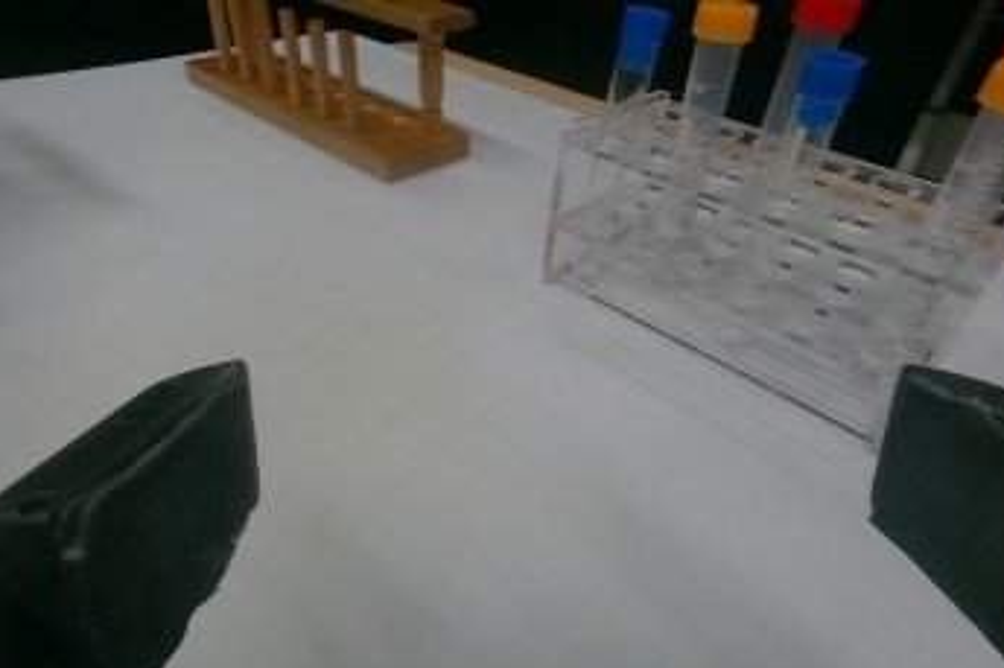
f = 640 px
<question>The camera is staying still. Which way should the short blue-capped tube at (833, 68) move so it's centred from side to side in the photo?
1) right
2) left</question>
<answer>2</answer>
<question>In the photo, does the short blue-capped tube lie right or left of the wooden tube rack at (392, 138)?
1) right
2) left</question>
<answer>1</answer>
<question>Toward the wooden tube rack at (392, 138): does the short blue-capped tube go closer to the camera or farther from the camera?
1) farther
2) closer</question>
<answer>1</answer>
